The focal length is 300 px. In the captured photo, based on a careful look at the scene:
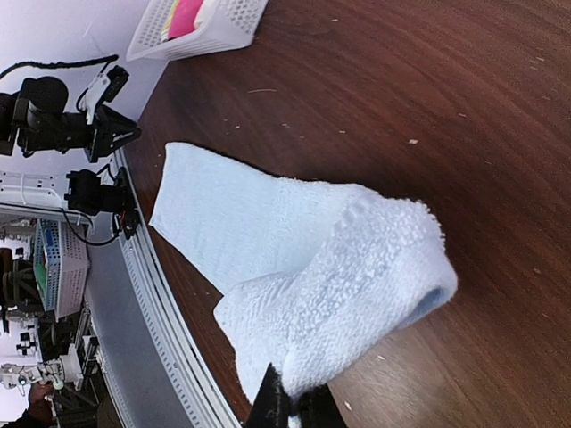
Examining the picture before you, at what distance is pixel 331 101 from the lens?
0.322 metres

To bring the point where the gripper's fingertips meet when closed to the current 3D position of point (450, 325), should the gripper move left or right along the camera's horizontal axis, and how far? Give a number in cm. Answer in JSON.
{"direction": "right", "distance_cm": 13.6}

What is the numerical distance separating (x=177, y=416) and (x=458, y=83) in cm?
66.0

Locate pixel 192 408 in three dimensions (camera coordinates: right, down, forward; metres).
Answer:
(-0.166, 0.334, 0.421)

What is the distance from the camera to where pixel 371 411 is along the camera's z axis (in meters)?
0.251

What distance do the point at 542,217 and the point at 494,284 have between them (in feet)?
0.225

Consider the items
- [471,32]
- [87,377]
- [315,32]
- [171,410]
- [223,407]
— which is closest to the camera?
[471,32]

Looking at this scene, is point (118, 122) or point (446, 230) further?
point (118, 122)

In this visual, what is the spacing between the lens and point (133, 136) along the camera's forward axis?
45.6 centimetres

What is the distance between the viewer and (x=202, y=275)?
430 millimetres

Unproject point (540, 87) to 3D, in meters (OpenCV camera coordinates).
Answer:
(0.219, -0.109, 0.186)

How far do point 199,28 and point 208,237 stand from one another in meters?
0.292

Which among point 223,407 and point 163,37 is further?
point 163,37

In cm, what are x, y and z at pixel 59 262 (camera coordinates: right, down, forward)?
(-70.5, 15.4, 73.0)

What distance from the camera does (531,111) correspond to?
0.192 metres

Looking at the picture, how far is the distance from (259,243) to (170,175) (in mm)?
245

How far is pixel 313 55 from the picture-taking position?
0.344 metres

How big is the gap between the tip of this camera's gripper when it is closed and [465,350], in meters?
0.199

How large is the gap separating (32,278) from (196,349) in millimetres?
2062

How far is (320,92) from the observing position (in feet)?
1.089

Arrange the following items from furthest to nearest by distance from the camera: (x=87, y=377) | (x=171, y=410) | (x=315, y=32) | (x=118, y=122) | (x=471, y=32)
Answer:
(x=87, y=377)
(x=171, y=410)
(x=118, y=122)
(x=315, y=32)
(x=471, y=32)

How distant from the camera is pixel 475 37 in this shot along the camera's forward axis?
223 millimetres

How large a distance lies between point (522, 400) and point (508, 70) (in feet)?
0.954

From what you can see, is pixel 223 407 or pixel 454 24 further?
pixel 223 407

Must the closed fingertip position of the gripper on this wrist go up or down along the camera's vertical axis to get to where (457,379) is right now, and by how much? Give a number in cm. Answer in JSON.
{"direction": "down", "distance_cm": 9.2}

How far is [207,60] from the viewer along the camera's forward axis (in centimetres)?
49.9

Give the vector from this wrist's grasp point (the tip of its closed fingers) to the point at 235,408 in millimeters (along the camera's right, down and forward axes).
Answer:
(-79, 225, 272)
